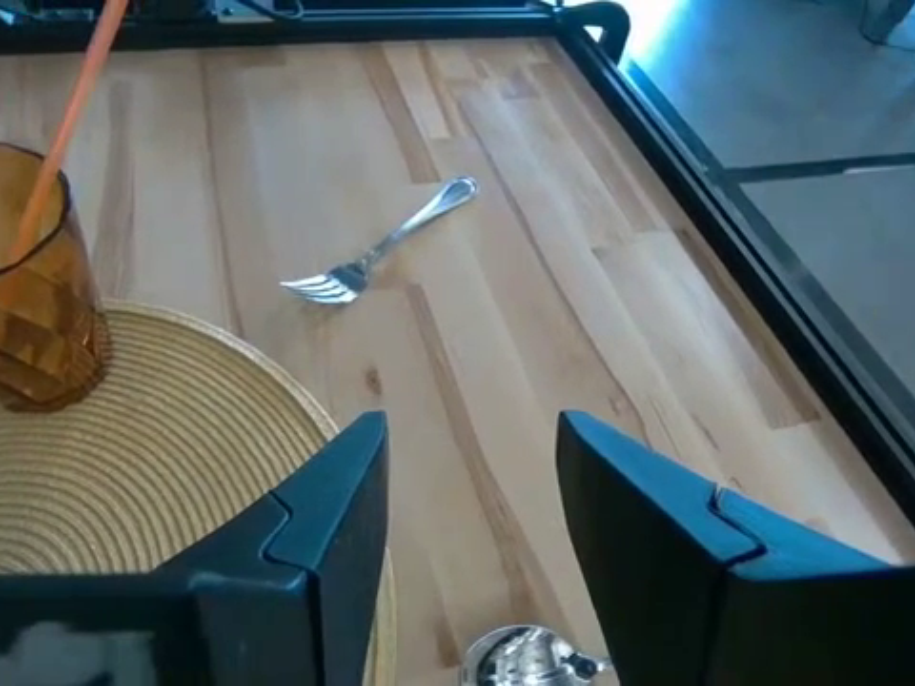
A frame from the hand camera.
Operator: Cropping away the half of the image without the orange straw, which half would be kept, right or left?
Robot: left
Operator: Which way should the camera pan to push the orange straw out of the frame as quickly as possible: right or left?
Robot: right
